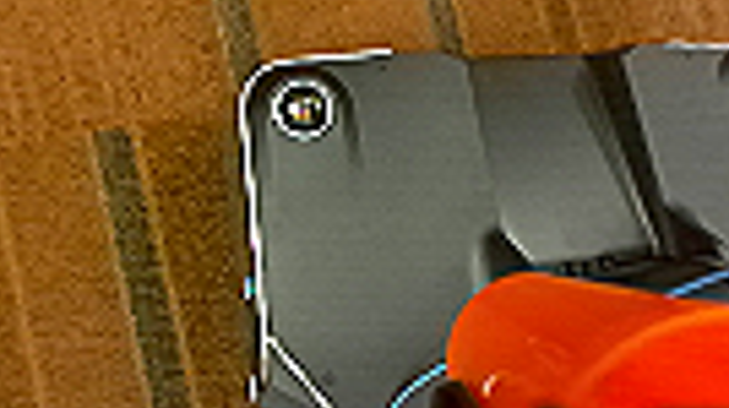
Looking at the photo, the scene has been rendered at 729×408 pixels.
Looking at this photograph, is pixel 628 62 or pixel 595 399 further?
pixel 628 62

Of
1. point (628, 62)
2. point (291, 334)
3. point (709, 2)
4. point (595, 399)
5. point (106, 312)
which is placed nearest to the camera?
point (595, 399)

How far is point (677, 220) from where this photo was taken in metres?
0.495

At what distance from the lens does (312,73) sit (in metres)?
0.452

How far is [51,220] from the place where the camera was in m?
0.671

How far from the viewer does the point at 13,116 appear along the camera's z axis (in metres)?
0.670

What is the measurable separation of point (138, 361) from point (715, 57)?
80.7 centimetres

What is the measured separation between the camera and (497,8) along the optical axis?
812 millimetres

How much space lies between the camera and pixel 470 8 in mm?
802

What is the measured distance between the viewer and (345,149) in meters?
0.452

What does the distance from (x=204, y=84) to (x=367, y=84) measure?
1.132ft

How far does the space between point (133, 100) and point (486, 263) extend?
0.533m

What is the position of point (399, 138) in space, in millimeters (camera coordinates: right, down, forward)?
(34, -62, 462)

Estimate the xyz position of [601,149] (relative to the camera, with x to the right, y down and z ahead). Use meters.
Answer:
(0.259, -0.060, 0.527)

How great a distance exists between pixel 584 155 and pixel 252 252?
1.181ft

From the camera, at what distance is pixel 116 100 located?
0.691m

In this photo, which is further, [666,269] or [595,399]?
[666,269]

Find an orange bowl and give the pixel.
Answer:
[639, 350]
